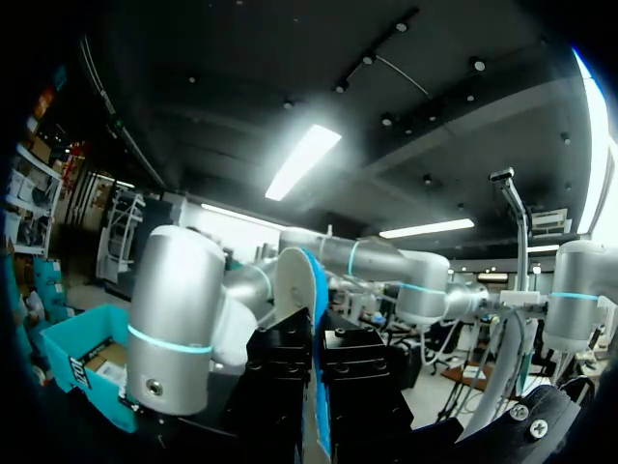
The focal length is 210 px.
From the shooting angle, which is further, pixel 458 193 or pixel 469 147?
pixel 458 193

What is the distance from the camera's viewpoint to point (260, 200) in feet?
15.588

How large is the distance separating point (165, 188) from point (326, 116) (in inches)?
177.12

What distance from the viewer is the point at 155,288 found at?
0.457 feet

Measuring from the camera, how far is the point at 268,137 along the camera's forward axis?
268.3 centimetres

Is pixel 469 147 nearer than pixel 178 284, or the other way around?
pixel 178 284

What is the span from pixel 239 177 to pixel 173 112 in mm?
2061

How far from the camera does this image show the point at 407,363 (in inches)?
67.10

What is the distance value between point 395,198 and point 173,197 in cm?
524.4

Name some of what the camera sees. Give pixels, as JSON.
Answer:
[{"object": "insole", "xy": [321, 387]}]

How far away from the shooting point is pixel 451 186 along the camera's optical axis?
277.5cm

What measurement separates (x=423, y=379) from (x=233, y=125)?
4.413 meters

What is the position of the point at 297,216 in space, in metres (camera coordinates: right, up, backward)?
(-0.417, 0.529, -4.936)

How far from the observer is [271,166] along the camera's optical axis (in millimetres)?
3451

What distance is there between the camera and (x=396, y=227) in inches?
176.70

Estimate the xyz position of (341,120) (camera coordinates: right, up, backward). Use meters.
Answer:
(0.323, 1.446, -2.208)

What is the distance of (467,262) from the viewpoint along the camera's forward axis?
4863 mm

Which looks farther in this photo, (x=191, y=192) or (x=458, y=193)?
(x=191, y=192)
